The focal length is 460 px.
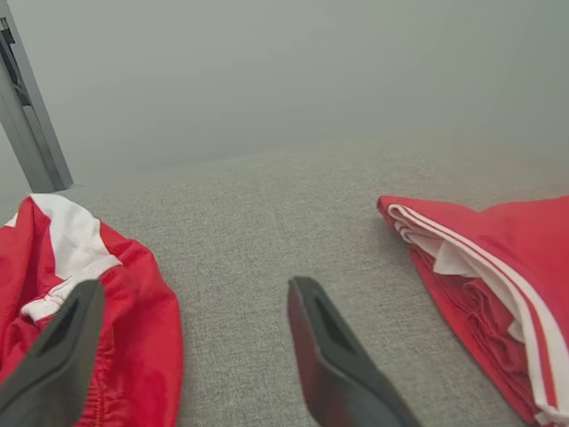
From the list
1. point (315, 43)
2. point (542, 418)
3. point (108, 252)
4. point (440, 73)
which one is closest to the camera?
point (542, 418)

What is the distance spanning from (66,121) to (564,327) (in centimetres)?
67.8

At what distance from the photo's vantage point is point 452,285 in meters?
0.257

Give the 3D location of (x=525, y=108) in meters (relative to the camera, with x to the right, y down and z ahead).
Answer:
(0.367, -0.160, 0.806)

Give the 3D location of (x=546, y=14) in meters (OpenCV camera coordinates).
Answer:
(0.358, -0.276, 0.733)

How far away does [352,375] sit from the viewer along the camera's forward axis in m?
0.078

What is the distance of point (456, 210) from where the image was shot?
30.3 cm

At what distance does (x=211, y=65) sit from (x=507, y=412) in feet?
1.951

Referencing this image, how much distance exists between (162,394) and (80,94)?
1.949ft

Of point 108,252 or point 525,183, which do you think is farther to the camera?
point 525,183

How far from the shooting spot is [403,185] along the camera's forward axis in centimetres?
37.9

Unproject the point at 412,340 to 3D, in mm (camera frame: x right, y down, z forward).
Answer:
(62, 63, 238)

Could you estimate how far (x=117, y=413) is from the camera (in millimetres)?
175

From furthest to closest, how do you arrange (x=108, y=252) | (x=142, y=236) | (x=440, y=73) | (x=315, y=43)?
(x=440, y=73), (x=315, y=43), (x=142, y=236), (x=108, y=252)

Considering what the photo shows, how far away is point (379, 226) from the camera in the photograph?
1.070ft

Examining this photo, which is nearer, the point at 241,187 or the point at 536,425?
the point at 536,425

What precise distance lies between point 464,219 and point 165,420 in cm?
20.3

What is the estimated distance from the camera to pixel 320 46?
0.696 metres

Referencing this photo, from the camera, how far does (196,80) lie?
0.685m

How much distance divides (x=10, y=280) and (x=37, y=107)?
525 mm

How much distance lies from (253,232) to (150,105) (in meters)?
0.445

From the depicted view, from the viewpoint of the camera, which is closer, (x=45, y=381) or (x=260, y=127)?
(x=45, y=381)

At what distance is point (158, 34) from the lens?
2.104 feet
